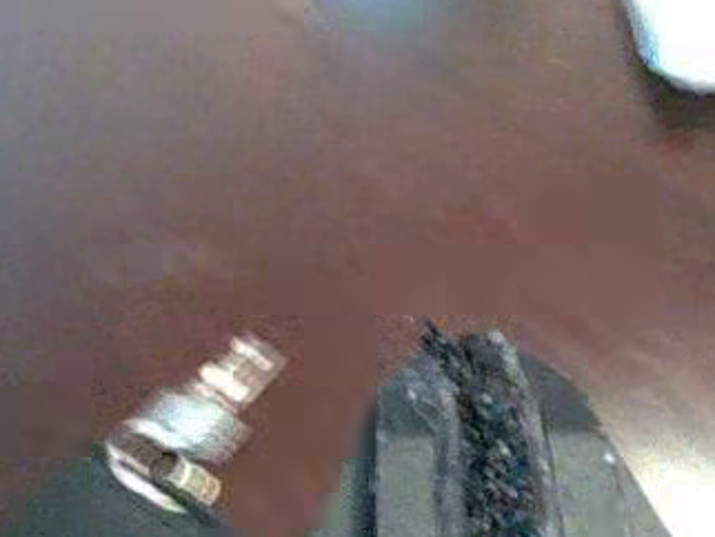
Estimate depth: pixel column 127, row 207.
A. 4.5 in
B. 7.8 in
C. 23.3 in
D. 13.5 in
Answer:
D
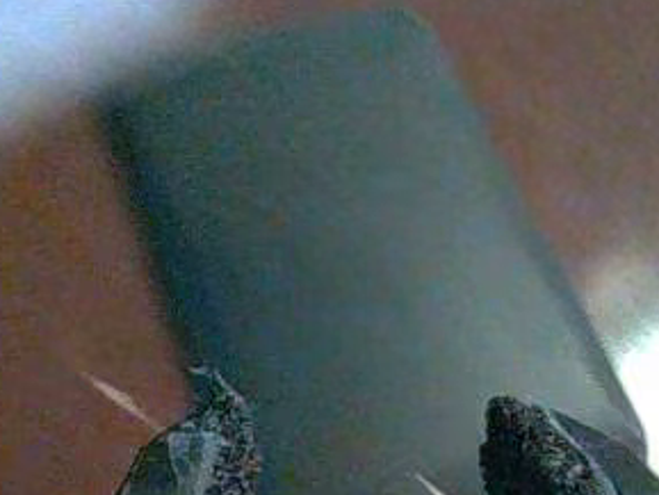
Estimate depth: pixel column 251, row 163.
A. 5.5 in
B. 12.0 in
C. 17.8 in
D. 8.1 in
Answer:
A
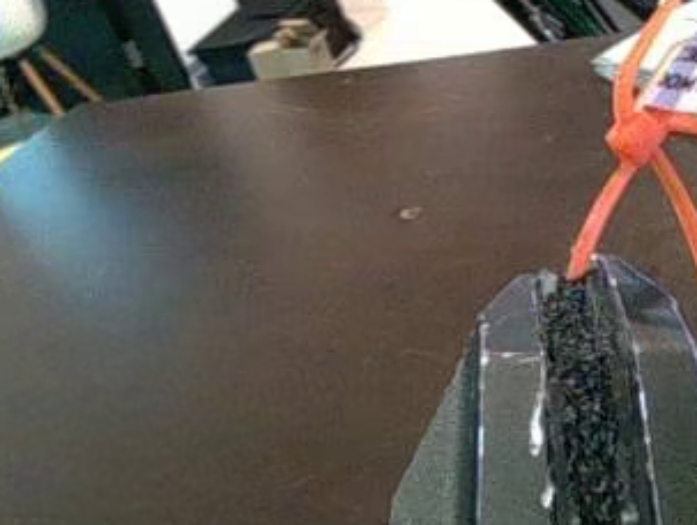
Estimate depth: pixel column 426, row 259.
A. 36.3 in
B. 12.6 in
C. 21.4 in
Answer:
C
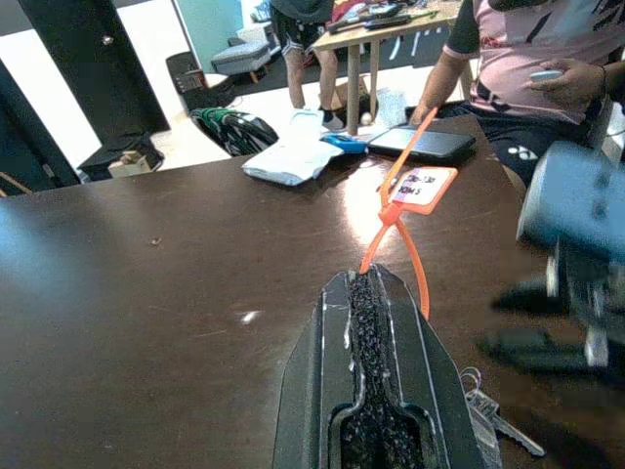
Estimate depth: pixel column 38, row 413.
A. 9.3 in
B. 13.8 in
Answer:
B
